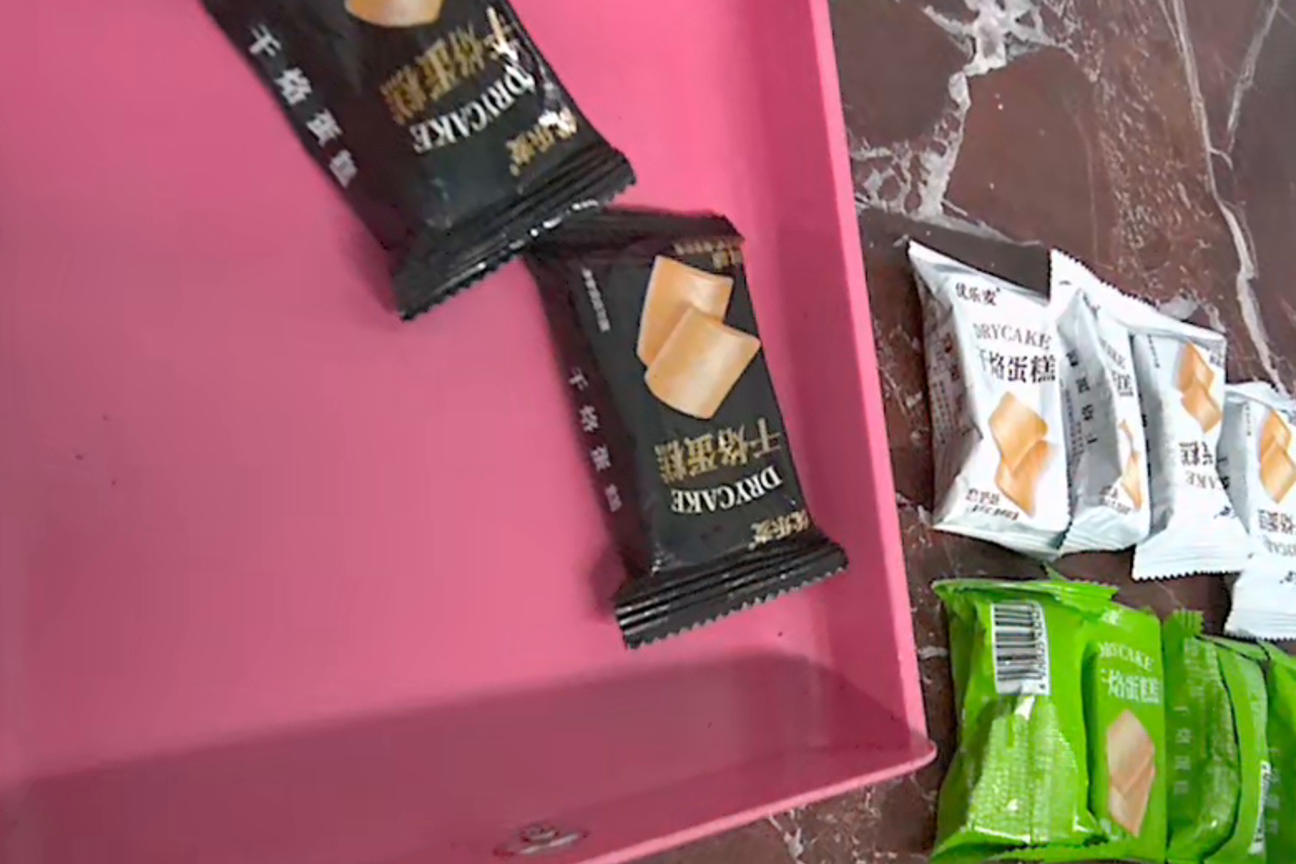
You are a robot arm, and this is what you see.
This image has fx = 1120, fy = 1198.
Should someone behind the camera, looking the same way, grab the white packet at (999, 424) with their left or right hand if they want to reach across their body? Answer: left
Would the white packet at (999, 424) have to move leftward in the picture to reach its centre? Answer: yes
